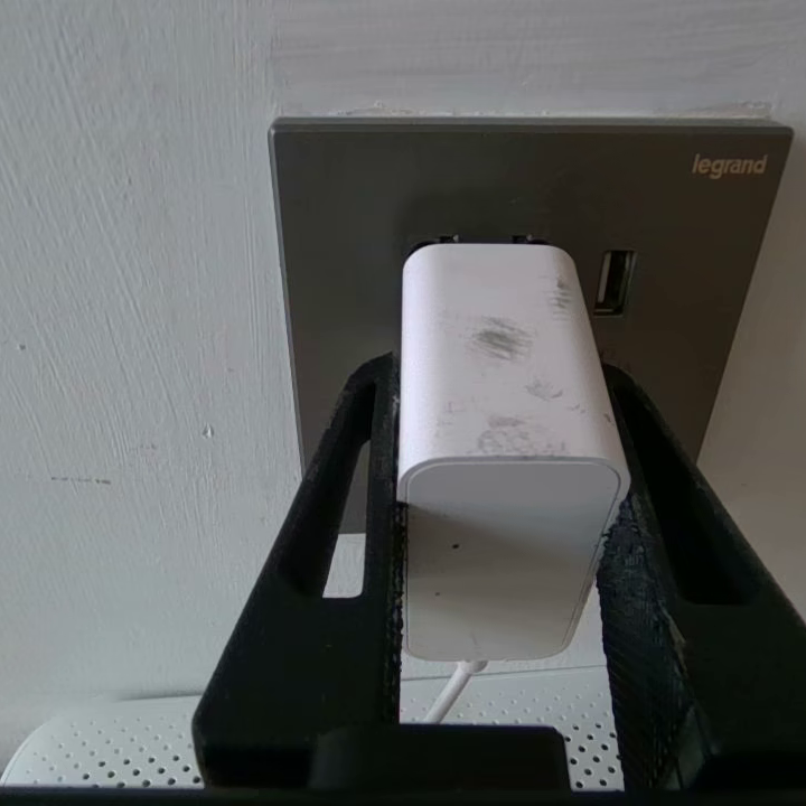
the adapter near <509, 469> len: 7.2 centimetres
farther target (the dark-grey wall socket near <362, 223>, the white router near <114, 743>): the white router
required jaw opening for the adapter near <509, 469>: 3.0 centimetres
